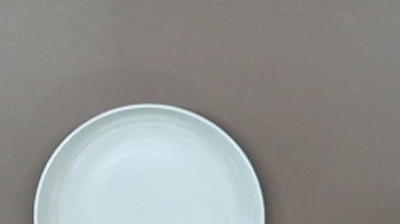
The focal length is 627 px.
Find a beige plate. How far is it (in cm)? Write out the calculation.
Position in the image: (147, 218)
Edges: (34, 218), (265, 218)
Size in the image = 265 - 34 = 231 px
True size ≈ 20.1 cm
Distance = focal length × true size / size in the image = 627 × 20.1 / 231 = 54.6 cm
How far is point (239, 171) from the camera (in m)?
0.539
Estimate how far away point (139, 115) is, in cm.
53.5
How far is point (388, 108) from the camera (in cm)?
54.4
